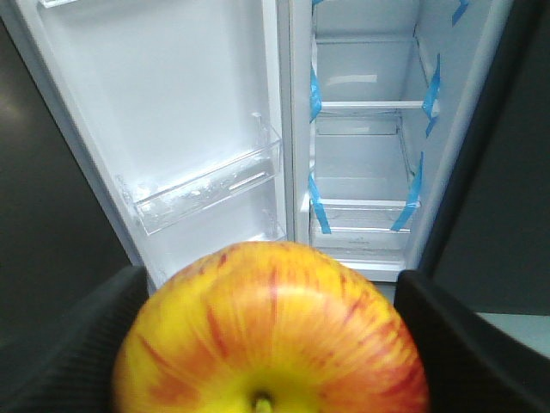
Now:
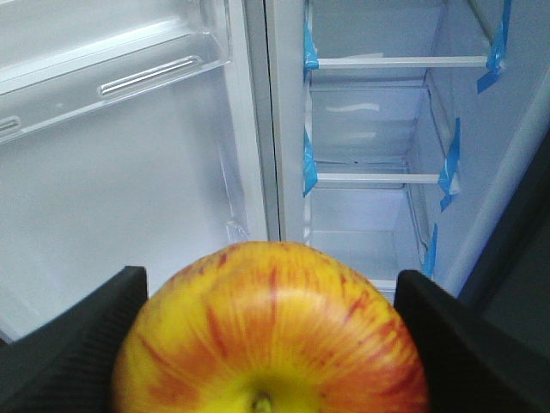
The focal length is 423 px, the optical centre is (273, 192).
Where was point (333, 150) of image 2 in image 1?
[334, 100]
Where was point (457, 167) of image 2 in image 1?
[437, 93]
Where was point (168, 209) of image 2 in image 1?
[211, 94]
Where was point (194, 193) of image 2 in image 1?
[230, 83]
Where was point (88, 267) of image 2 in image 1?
[152, 135]
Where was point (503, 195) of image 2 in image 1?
[470, 103]
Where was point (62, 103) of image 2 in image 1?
out of view
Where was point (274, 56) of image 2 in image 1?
out of view
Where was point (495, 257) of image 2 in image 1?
[466, 160]
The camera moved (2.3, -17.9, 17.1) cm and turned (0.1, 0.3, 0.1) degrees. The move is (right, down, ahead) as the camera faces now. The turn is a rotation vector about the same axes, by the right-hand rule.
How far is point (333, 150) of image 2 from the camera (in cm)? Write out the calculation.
In image 1: (334, 100)
Lens distortion: small
Without the rotation = (334, 100) rotated by (-0.1, -0.3, -0.1) degrees = (332, 101)
Shift in y = 101 − 150 = -49 px
Pixels from centre = 101 − 192 = -91 px
Depth = (focal length × move down − pixels from centre × move ahead) ÷ shift = (423 × (-17.9) − (-91) × 17.1) ÷ (-49) = (-7571.7 − (-1556.1)) ÷ (-49) = -6015.6 ÷ (-49) = 122.8 cm
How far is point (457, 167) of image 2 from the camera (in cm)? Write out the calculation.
In image 1: (437, 93)
Lens distortion: small
Without the rotation = (437, 93) rotated by (-0.1, -0.3, -0.1) degrees = (434, 94)
Shift in y = 94 − 167 = -73 px
Pixels from centre = 94 − 192 = -98 px
Depth = (focal length × move down − pixels from centre × move ahead) ÷ shift = (423 × (-17.9) − (-98) × 17.1) ÷ (-73) = (-7571.7 − (-1675.8)) ÷ (-73) = -5895.9 ÷ (-73) = 80.8 cm
